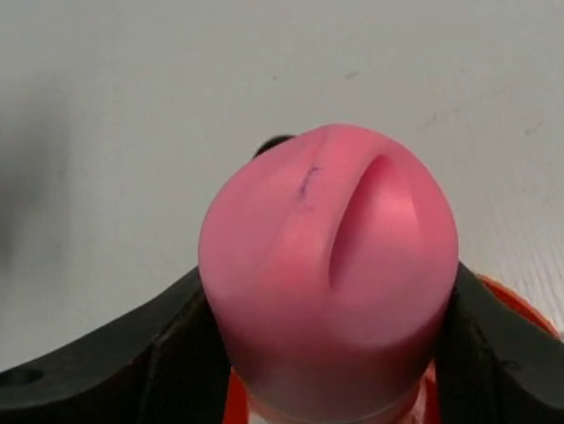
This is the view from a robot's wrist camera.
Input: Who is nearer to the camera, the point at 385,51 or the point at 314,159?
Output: The point at 314,159.
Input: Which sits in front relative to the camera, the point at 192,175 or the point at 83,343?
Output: The point at 83,343.
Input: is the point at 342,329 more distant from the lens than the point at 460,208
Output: Nope.
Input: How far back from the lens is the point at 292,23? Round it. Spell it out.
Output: Eighteen inches.
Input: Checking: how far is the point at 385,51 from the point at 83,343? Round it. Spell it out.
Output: Fourteen inches.
